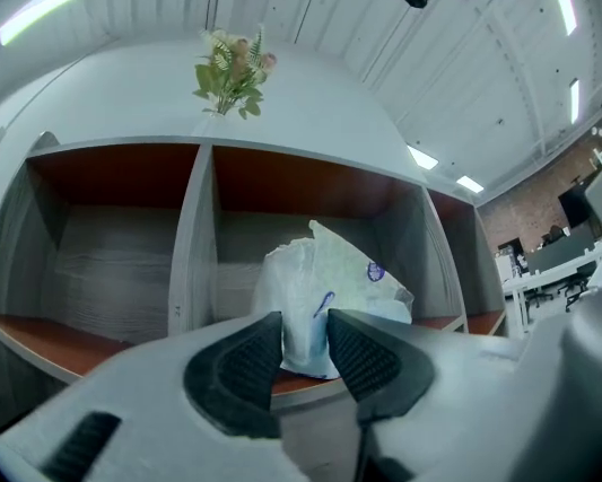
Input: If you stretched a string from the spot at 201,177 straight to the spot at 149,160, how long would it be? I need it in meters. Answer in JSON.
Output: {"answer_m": 0.090}
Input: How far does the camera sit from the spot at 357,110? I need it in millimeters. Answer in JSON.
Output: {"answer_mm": 573}
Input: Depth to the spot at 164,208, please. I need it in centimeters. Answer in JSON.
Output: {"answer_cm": 22.1}
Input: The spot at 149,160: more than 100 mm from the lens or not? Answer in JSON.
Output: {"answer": true}
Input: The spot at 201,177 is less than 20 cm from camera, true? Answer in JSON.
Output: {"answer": true}
